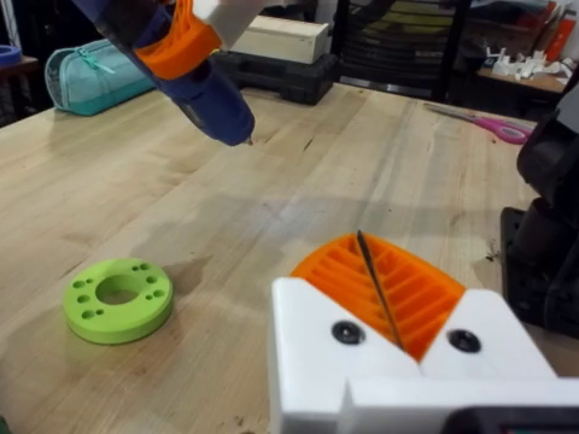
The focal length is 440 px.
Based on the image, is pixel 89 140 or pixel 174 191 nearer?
pixel 174 191

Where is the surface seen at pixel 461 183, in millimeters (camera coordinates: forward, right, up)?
(644, 241, 47)

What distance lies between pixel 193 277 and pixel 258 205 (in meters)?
0.151

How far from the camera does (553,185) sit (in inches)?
15.82

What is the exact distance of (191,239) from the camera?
470mm

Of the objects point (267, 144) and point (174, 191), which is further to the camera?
point (267, 144)

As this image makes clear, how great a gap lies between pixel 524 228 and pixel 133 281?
1.292 feet

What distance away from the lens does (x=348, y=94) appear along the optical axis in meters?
0.937

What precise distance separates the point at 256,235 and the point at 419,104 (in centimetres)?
58.6

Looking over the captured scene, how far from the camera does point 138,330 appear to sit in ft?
1.125

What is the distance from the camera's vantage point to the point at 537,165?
422 millimetres

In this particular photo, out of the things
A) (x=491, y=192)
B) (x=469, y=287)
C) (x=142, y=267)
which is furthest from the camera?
(x=491, y=192)

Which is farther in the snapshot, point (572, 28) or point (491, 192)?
point (572, 28)

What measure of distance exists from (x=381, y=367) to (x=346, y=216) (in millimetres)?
438

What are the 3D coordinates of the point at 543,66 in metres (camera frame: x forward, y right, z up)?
(1.964, 1.069, 0.635)

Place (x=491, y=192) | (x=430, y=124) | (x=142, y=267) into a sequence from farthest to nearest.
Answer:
(x=430, y=124) → (x=491, y=192) → (x=142, y=267)

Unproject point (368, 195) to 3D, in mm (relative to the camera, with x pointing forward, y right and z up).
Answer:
(588, 103, 28)

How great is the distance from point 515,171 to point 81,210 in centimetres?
61.5

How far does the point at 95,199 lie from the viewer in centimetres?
51.1

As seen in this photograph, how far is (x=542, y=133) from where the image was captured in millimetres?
424

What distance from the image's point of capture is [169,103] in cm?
79.6

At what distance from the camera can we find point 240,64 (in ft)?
2.907

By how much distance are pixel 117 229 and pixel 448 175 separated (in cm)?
46.7
